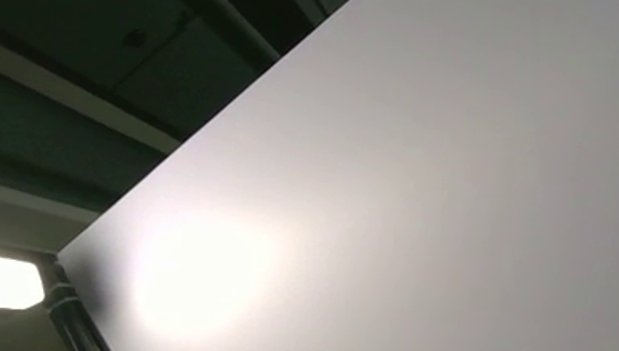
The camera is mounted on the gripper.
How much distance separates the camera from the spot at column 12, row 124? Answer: 311.2 cm
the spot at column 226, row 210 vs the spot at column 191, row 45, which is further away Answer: The spot at column 191, row 45
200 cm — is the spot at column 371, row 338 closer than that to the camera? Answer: Yes
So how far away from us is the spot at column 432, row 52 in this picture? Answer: 78.8 cm
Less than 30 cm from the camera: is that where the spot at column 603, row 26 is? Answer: No
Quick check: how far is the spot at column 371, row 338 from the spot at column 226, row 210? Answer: 23.2 cm
